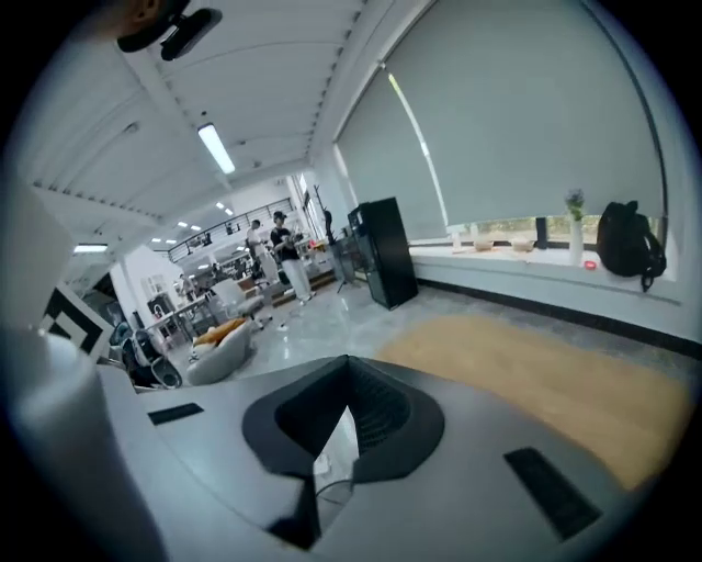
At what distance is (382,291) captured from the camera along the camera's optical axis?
1635 millimetres

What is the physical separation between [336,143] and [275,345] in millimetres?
3346

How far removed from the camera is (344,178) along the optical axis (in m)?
2.738

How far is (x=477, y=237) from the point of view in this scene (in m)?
1.315

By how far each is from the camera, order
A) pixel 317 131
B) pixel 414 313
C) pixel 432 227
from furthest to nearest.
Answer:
pixel 317 131 → pixel 432 227 → pixel 414 313

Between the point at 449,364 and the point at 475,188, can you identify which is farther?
the point at 475,188

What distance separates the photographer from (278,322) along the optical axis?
227.7 cm

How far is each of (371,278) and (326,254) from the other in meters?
2.123

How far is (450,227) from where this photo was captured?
1.452 meters

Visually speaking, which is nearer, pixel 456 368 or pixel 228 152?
pixel 456 368

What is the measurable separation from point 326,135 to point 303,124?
17.55 inches

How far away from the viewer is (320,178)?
3311mm

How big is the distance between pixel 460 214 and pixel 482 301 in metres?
0.791

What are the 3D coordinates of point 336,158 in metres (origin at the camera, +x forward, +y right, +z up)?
(2.613, -0.258, 2.121)

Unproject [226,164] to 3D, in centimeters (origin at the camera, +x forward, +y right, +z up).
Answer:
(181.9, -183.3, 165.8)

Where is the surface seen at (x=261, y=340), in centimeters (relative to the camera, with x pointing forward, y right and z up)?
(186.3, -112.1, -81.6)

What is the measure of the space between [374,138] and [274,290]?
3.336m

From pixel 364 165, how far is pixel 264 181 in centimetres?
230.1

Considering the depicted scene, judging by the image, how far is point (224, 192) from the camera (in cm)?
277.5

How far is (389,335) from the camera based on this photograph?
1.275 metres

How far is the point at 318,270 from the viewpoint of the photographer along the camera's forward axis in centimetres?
383.0

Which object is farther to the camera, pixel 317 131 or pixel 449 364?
pixel 317 131

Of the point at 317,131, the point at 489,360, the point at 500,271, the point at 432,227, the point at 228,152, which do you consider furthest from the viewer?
the point at 317,131
